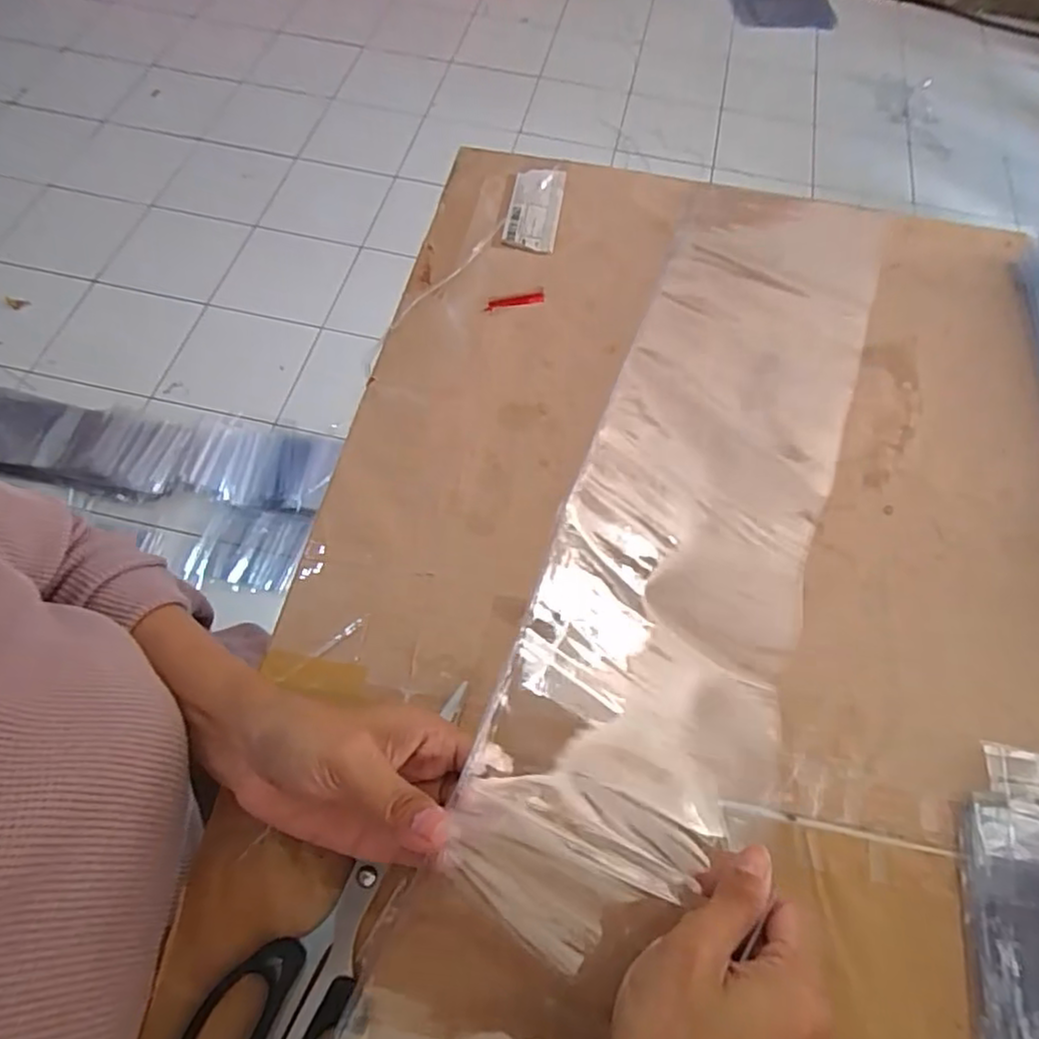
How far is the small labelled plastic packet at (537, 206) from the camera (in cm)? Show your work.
Edge pixels: (543, 169), (527, 251)
Real size ≈ 6.6 cm
Apparent size = √((543 − 527)² + (251 − 169)²) = 84 px
Focal length ≈ 640 px
Distance = focal length × real size / apparent size = 640 × 6.6 / 84 = 50.3 cm
